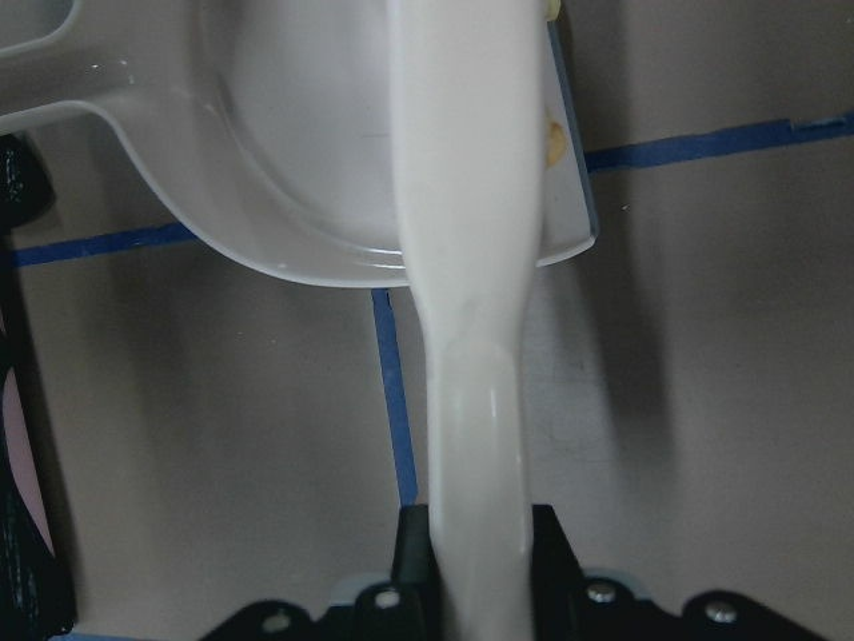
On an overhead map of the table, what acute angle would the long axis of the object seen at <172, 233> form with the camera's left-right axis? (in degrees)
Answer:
8°
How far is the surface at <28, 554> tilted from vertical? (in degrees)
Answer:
16°
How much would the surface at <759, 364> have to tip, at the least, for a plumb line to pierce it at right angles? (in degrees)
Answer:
0°
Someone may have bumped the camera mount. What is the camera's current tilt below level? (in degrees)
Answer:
72°
